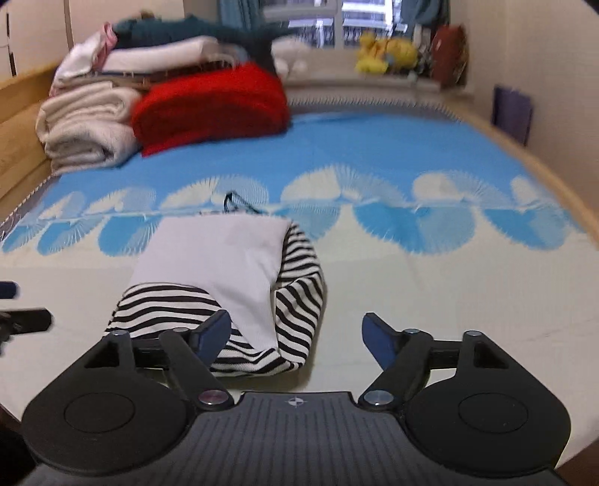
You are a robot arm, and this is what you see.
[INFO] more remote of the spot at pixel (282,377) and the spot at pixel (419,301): spot at pixel (419,301)
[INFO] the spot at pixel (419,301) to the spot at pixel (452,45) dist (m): 1.400
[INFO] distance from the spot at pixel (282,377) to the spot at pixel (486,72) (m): 1.590
